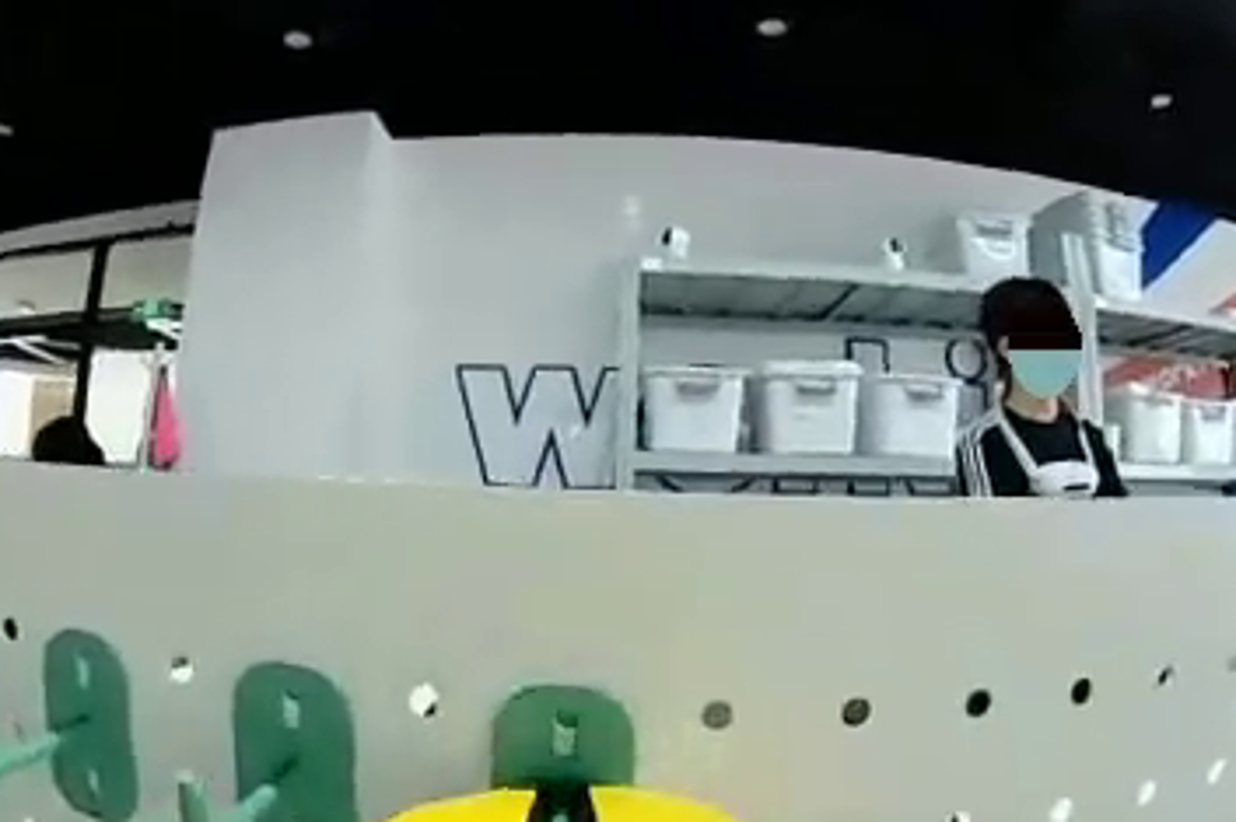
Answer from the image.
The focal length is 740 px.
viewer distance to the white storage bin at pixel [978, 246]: 205.1 cm
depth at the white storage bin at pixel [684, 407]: 205.0 cm
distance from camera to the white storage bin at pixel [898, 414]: 199.5 cm
